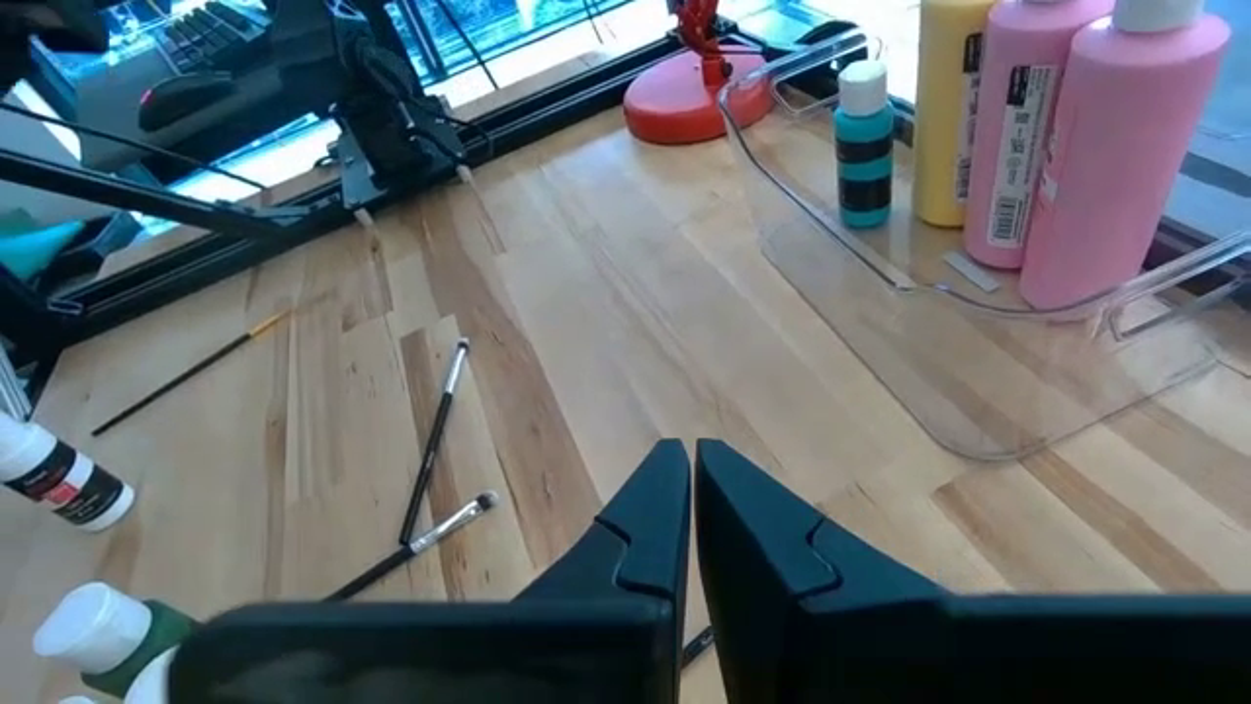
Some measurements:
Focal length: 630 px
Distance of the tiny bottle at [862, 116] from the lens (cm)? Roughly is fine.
37 centimetres

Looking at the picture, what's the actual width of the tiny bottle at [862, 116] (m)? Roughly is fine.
0.03 metres

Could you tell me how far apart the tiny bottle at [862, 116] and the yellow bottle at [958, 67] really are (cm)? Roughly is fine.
6 centimetres

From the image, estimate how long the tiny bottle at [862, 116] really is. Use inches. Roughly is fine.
4 inches

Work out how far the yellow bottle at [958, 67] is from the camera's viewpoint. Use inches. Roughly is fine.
13 inches

